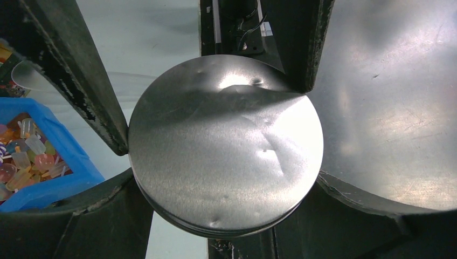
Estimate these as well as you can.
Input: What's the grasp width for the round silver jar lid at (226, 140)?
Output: It measures about 7.9 centimeters.
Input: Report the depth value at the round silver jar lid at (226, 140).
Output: Depth: 9.3 centimeters.
